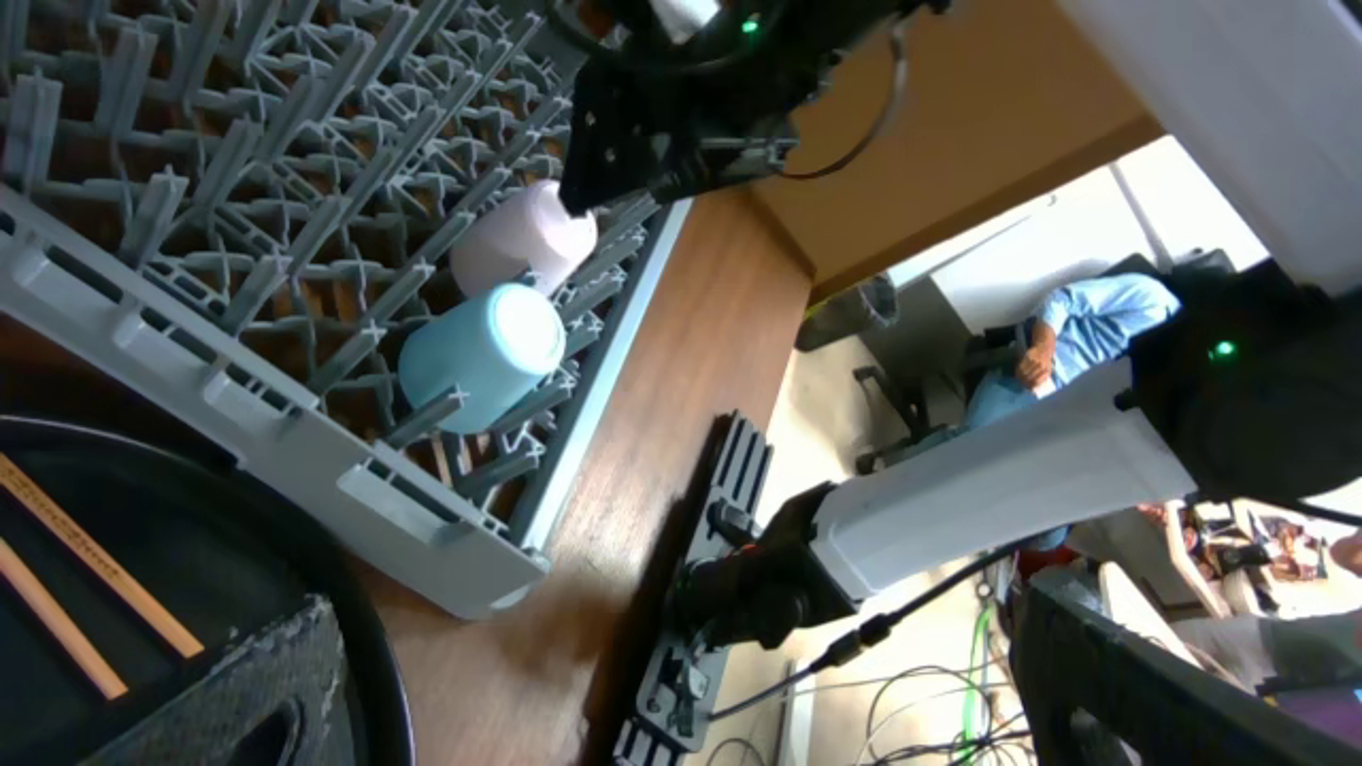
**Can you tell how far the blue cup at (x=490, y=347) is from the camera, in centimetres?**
Roughly 37.8 cm.

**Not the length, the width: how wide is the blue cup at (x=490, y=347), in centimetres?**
It measures about 6.3 cm.

